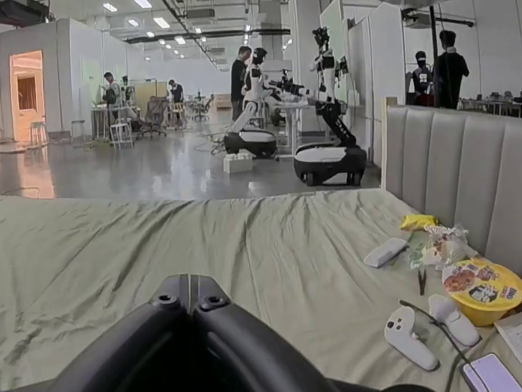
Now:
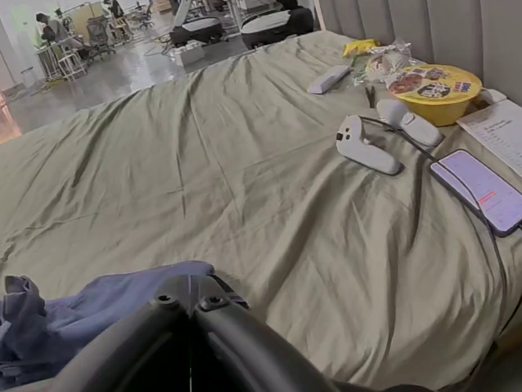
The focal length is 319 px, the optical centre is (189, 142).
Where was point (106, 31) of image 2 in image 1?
[163, 113]
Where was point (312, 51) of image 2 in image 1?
[371, 212]
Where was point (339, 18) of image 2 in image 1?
[403, 183]
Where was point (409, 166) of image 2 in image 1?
[445, 365]
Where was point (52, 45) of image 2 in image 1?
[109, 108]
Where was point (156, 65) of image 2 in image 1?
[202, 163]
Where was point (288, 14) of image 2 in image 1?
[344, 151]
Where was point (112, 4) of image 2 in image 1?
[176, 87]
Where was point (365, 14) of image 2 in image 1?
[430, 187]
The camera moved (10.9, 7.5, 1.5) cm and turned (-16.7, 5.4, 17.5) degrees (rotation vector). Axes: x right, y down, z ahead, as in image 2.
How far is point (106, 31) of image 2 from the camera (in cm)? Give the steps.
Same point in image 1: (163, 113)
Lens distortion: too large to triangulate
Depth by eye: about 636.4 cm
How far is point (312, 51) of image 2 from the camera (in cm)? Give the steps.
Same point in image 1: (371, 212)
Lens distortion: too large to triangulate
Depth by eye: about 100.5 cm
